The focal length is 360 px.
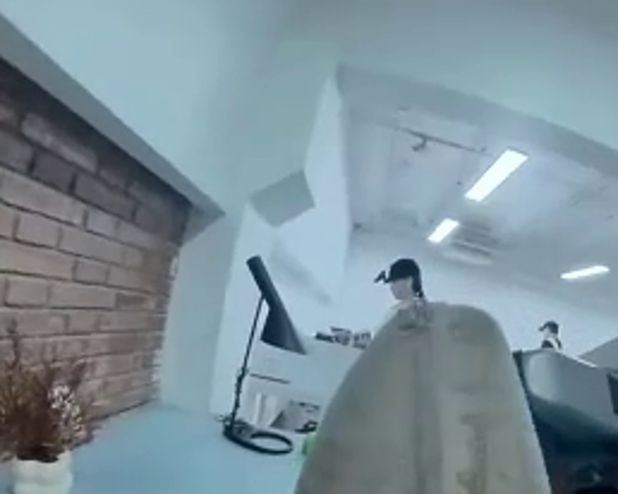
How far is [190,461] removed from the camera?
0.746 m

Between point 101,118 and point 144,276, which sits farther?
point 144,276

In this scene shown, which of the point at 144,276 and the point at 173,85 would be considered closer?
the point at 173,85

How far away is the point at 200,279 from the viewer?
1.257 m

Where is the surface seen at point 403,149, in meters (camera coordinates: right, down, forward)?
(0.922, -1.017, 3.707)

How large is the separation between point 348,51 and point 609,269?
14.950 feet

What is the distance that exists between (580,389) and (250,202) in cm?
128.1

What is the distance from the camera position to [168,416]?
3.389 ft

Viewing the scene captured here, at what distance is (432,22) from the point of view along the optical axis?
1500 millimetres

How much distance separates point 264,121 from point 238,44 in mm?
292

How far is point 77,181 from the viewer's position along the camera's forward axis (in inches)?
31.10

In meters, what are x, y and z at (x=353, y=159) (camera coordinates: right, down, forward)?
(0.469, -0.987, 4.165)

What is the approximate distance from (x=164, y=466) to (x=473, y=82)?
1.670 meters

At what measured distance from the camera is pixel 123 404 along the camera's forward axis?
99.5 cm

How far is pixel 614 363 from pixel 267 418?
106.27 inches

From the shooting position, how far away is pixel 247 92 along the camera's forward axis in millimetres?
1275

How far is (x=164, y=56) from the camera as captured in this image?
795 mm

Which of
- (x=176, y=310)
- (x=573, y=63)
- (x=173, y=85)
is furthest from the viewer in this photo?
(x=573, y=63)

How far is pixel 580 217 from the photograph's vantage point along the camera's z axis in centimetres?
353.6

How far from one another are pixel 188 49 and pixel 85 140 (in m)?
0.308

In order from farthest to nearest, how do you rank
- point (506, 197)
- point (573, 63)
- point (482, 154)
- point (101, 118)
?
point (506, 197), point (482, 154), point (573, 63), point (101, 118)

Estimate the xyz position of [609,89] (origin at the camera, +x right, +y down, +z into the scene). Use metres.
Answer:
(1.297, -0.829, 1.340)

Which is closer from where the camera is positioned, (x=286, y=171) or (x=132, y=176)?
(x=132, y=176)
